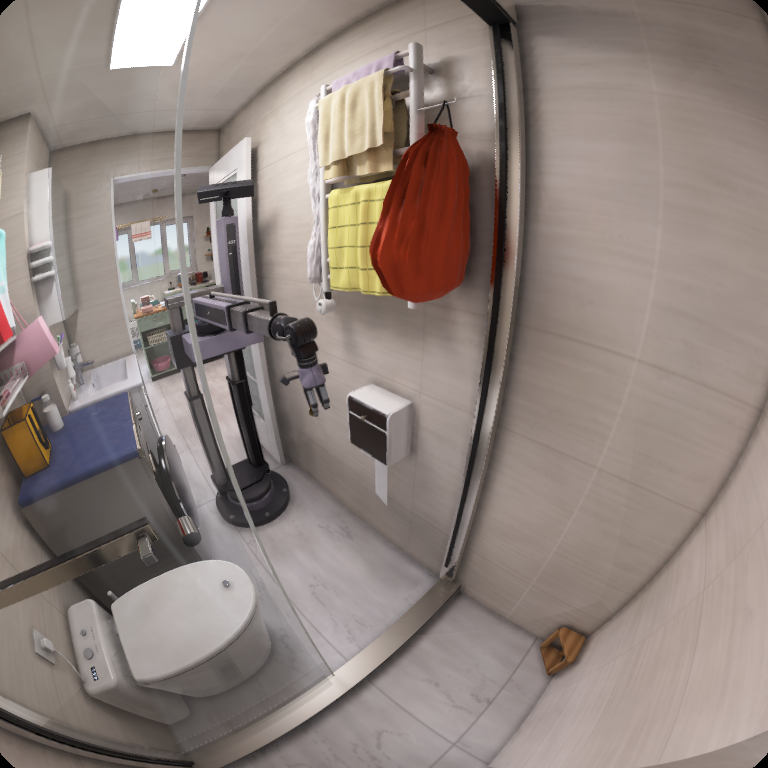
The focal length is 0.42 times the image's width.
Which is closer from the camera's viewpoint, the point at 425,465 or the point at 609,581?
the point at 609,581

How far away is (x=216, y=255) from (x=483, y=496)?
83.64 inches

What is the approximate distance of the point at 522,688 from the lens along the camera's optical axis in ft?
2.58

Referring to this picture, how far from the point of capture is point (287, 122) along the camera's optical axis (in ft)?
3.52

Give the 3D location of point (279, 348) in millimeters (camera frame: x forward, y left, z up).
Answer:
(1723, 584, 198)

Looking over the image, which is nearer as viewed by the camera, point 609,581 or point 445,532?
point 609,581

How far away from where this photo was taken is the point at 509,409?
2.739ft

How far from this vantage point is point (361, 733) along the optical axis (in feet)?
2.19

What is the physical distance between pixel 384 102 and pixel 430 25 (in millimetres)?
336

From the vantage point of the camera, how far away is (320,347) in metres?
1.41

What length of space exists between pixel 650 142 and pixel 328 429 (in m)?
1.66

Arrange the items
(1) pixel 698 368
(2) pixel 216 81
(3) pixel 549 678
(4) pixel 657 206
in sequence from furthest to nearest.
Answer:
(2) pixel 216 81, (3) pixel 549 678, (1) pixel 698 368, (4) pixel 657 206

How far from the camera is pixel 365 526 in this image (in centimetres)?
165.8

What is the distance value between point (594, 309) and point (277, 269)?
140.0 centimetres

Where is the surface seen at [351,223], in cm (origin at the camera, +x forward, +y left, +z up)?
(90.2, 10.0, 49.4)

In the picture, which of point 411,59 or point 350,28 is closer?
point 411,59

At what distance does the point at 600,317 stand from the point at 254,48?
1598 mm

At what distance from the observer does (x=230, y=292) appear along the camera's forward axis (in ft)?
4.43

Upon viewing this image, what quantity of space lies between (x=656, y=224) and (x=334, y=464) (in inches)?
66.45

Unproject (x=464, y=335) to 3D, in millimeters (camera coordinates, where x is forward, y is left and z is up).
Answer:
(866, -224, 135)

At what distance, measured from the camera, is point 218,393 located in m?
3.04

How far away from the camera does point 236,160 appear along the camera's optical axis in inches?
51.80

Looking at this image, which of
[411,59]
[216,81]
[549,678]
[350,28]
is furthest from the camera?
[216,81]
